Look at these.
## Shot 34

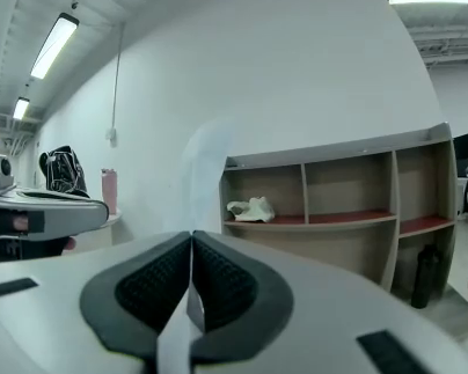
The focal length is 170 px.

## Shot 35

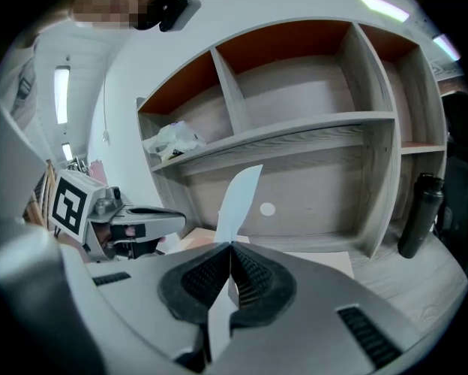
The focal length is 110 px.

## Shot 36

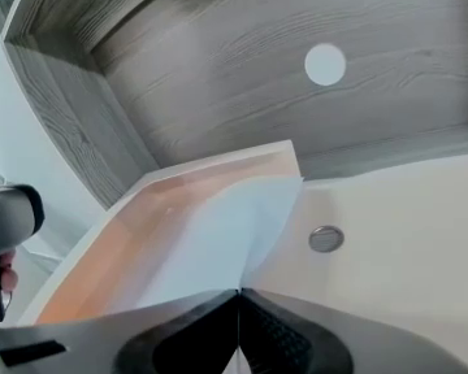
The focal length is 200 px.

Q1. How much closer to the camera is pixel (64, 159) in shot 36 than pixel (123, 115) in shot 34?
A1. 93.0 cm

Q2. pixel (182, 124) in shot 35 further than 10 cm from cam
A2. yes

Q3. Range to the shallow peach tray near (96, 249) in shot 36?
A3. 18.8 cm

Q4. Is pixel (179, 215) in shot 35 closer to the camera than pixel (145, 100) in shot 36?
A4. yes

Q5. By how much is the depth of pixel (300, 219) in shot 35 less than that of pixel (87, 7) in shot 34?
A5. 40.7 cm

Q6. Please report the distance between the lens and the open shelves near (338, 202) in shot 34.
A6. 69.4 cm

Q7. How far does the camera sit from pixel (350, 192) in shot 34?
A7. 67.3 cm

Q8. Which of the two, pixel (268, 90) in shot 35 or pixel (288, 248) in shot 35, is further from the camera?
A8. pixel (288, 248) in shot 35

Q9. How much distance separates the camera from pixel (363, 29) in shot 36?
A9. 16.0 cm

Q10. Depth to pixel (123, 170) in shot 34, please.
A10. 117.5 cm

